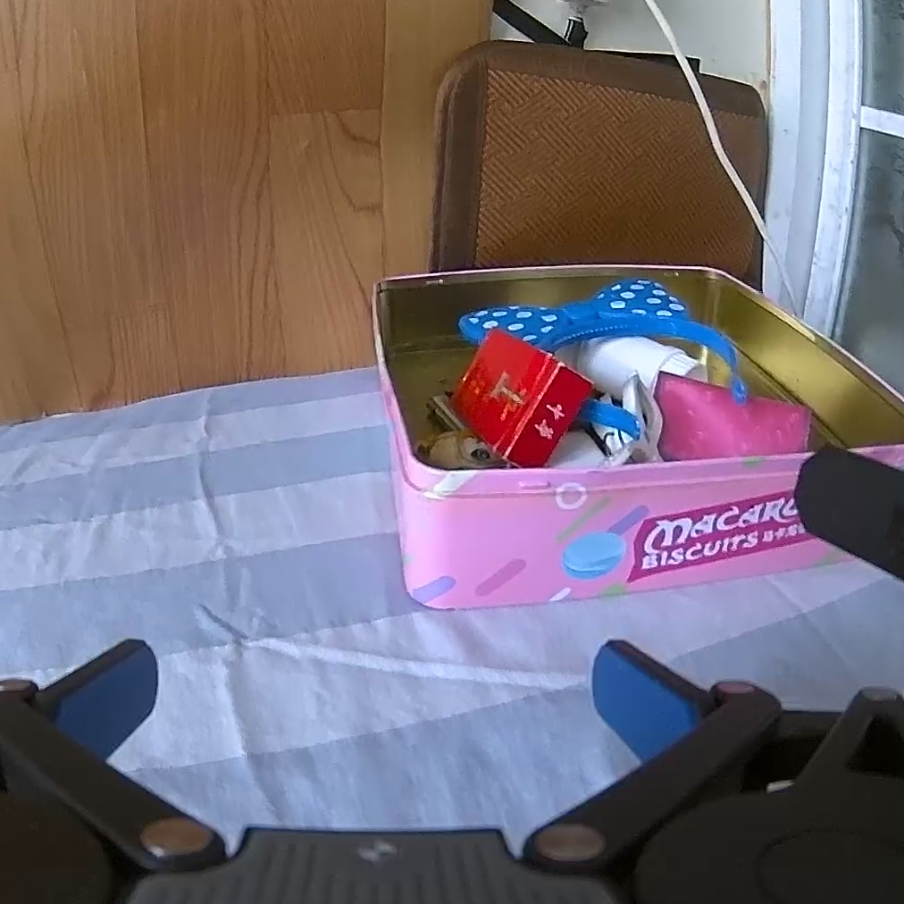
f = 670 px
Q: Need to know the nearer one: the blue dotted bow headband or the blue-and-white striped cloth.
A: The blue-and-white striped cloth
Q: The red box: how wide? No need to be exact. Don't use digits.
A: Six centimetres
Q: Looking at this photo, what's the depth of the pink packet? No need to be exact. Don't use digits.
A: Thirty-three centimetres
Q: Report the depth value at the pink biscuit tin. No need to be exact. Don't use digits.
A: Twenty-seven centimetres
